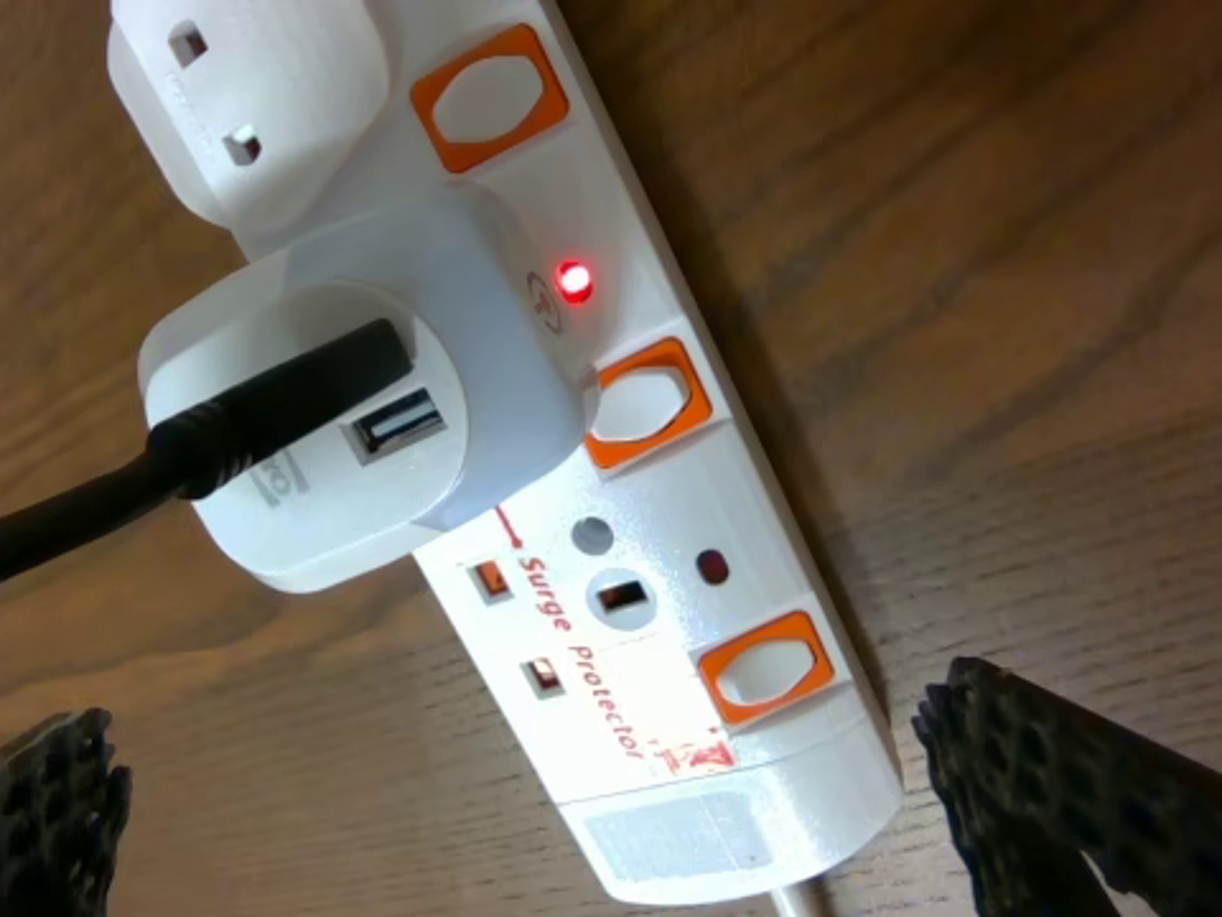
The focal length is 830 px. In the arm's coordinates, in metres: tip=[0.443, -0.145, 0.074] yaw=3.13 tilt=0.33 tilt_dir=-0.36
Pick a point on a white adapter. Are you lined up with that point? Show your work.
White adapter: pixel (306, 531)
Spot straight below the gripper: (590, 550)
Gap right in the picture ≈ -0.037 m
Gap up in the picture ≈ 0.013 m
Picture right, in the arm's axes = (cos(yaw), sin(yaw)) = (cos(3.13), sin(3.13)) = (-1.000, 0.012)
Picture up, in the arm's axes = (-sin(yaw), cos(yaw)) = (-0.012, -1.000)
Move = gap right * picture right + gap up * picture up = -0.037 * (-1.000, 0.012) + 0.013 * (-0.012, -1.000) = (0.037, -0.013) m
New position = tip + move = (0.443, -0.145) + (0.037, -0.013) = (0.480, -0.158) m
Distance to move = sqrt(0.037^2 + (-0.013)^2) = 0.039 m
Lined up (within 0.02 m)? 0.039 >= 0.02, so no
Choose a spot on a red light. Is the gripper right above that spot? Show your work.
Red light: pixel (571, 276)
Spot straight below the gripper: (590, 550)
Gap right in the picture ≈ -0.005 m
Gap up in the picture ≈ 0.048 m
Picture right, in the arm's axes = (cos(yaw), sin(yaw)) = (cos(3.13), sin(3.13)) = (-1.000, 0.012)
Picture up, in the arm's axes = (-sin(yaw), cos(yaw)) = (-0.012, -1.000)
Move = gap right * picture right + gap up * picture up = -0.005 * (-1.000, 0.012) + 0.048 * (-0.012, -1.000) = (0.004, -0.048) m
New position = tip + move = (0.443, -0.145) + (0.004, -0.048) = (0.447, -0.193) m
Distance to move = sqrt(0.004^2 + (-0.048)^2) = 0.048 m
Lined up (within 0.02 m)? 0.048 >= 0.02, so no
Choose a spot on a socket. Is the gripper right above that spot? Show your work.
Socket: pixel (701, 663)
Spot straight below the gripper: (590, 550)
Gap right in the picture ≈ 0.021 m
Gap up in the picture ≈ -0.020 m
Picture right, in the arm's axes = (cos(yaw), sin(yaw)) = (cos(3.13), sin(3.13)) = (-1.000, 0.012)
Picture up, in the arm's axes = (-sin(yaw), cos(yaw)) = (-0.012, -1.000)
Move = gap right * picture right + gap up * picture up = 0.021 * (-1.000, 0.012) + (-0.020) * (-0.012, -1.000) = (-0.021, 0.020) m
New position = tip + move = (0.443, -0.145) + (-0.021, 0.020) = (0.422, -0.125) m
Distance to move = sqrt((-0.021)^2 + 0.020^2) = 0.029 m
Lined up (within 0.02 m)? 0.029 >= 0.02, so no
